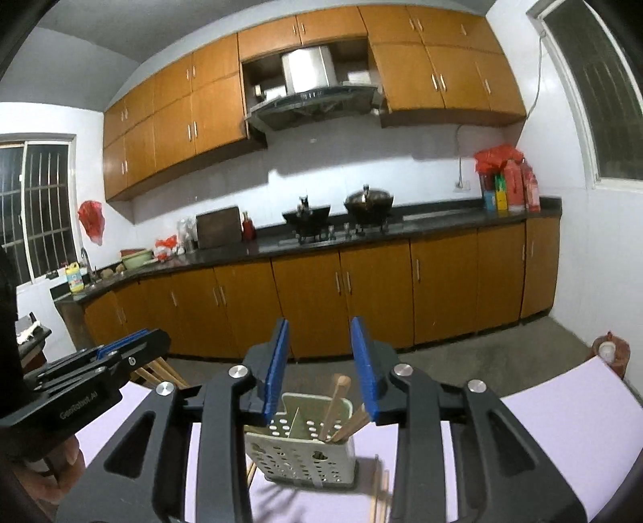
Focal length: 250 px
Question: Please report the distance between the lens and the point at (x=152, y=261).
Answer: 1.93 m

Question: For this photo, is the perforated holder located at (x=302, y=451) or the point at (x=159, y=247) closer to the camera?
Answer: The perforated holder located at (x=302, y=451)

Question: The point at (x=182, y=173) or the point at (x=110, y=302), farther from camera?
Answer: The point at (x=182, y=173)

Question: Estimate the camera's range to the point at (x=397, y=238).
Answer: 1.29 m

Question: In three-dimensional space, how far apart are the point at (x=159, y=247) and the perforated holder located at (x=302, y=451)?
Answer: 2.37 m

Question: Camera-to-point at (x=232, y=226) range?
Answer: 1.95 m

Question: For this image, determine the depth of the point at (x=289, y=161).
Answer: 1.83 m

